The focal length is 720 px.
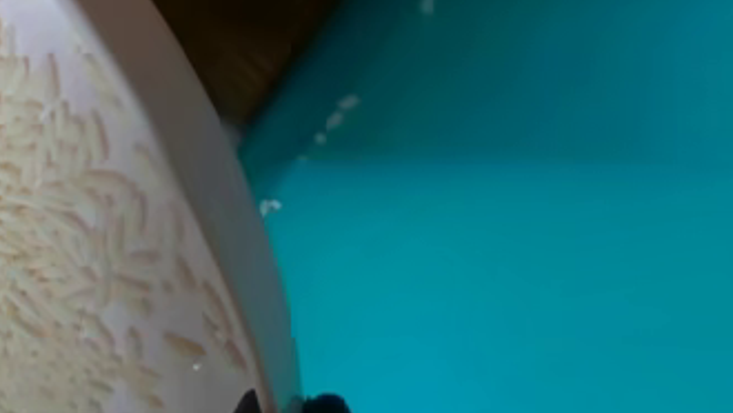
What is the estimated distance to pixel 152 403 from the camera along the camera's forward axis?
11.4 cm

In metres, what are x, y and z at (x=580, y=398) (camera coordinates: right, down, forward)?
(0.067, 0.061, 0.241)

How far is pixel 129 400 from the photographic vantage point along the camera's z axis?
115 millimetres

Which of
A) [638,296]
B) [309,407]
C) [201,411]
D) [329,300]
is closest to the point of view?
[309,407]

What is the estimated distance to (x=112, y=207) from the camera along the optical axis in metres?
0.102

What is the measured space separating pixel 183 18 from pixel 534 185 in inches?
4.40

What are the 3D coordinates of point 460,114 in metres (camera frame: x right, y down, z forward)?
(0.025, -0.025, 0.201)

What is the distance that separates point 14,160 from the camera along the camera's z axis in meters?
0.105

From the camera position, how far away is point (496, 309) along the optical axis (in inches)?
9.09

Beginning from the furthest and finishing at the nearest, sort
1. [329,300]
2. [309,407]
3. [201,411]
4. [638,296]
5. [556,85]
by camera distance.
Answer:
[329,300] → [638,296] → [556,85] → [201,411] → [309,407]

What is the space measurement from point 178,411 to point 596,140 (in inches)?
5.21

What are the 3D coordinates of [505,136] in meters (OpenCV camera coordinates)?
(0.037, -0.019, 0.201)

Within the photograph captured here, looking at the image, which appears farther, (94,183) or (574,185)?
(574,185)

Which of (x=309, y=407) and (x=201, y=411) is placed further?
(x=201, y=411)

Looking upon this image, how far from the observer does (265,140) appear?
0.720ft

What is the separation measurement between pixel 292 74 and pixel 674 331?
0.438 ft

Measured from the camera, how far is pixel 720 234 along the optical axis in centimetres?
20.2

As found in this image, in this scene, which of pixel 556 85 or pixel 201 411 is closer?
pixel 201 411

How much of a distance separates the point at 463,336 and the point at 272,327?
164 millimetres

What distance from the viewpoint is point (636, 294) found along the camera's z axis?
0.217 metres

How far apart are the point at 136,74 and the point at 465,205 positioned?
0.504 ft

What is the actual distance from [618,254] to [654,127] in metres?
0.039

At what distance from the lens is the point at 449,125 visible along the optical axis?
0.667 feet
